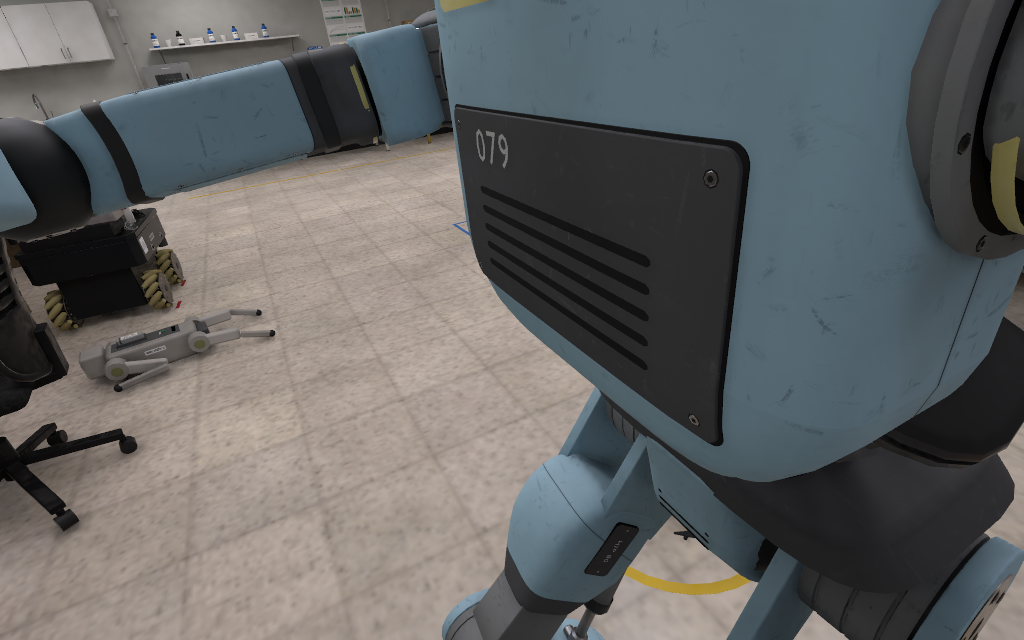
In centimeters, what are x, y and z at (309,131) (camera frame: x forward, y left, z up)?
(47.9, 18.8, 17.5)

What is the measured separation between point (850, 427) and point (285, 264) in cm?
404.6

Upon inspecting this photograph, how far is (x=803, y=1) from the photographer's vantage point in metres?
0.157

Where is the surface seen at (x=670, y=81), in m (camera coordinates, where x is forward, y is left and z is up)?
(0.207, -0.064, 0.096)

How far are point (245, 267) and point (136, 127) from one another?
378.7 cm

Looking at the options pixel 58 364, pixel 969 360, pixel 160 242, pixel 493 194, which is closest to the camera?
pixel 969 360

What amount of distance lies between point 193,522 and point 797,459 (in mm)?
1980

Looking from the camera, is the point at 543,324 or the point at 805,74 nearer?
the point at 805,74

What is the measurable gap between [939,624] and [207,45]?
8580 mm

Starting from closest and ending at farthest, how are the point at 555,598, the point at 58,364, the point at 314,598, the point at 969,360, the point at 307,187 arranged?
1. the point at 969,360
2. the point at 555,598
3. the point at 314,598
4. the point at 58,364
5. the point at 307,187

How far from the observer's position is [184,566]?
155.3 centimetres

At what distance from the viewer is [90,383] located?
2564 mm

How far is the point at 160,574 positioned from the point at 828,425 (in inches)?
75.19

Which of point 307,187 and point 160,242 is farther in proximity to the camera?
point 307,187

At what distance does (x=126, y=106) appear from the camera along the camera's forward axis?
1.411ft

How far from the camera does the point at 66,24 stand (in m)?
5.924

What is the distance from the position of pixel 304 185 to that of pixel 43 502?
199.49 inches

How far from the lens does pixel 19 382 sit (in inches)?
64.06

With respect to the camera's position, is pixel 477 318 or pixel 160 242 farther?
pixel 160 242

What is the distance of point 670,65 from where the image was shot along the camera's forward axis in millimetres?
205

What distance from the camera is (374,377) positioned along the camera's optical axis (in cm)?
235.7

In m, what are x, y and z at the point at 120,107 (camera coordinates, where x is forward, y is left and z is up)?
(0.430, 0.326, 0.177)

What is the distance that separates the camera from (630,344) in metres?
0.285
